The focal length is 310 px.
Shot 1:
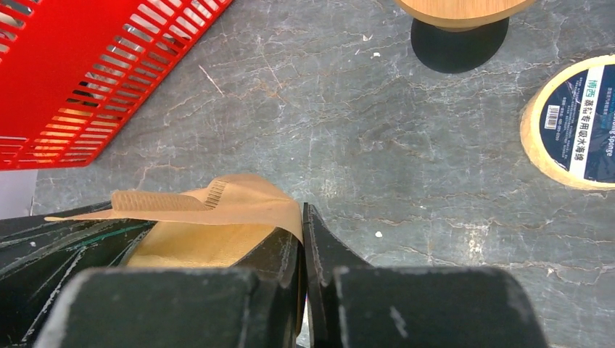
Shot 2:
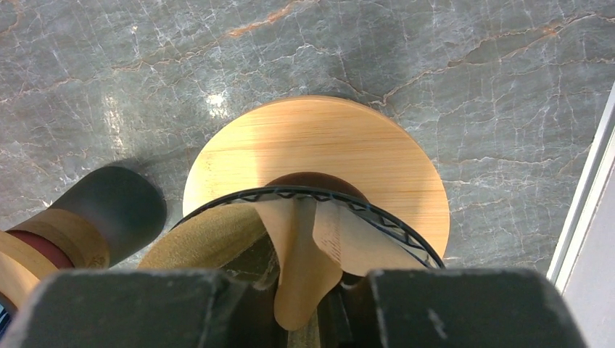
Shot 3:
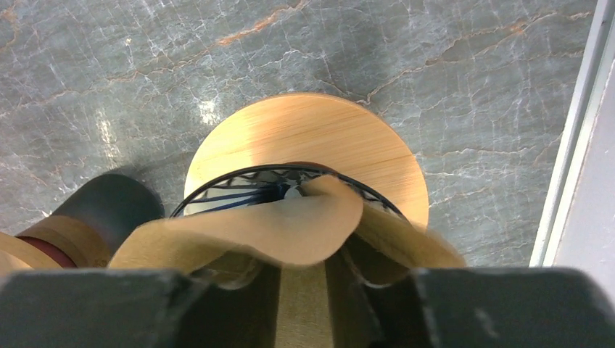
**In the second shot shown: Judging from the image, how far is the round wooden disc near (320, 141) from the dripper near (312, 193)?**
Roughly 3.6 centimeters.

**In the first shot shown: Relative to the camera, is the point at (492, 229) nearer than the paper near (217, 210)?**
No.

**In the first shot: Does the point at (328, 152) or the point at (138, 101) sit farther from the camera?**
The point at (138, 101).

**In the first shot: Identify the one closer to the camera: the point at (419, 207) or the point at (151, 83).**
The point at (419, 207).

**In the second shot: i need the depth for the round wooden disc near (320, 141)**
Roughly 13.9 centimeters.

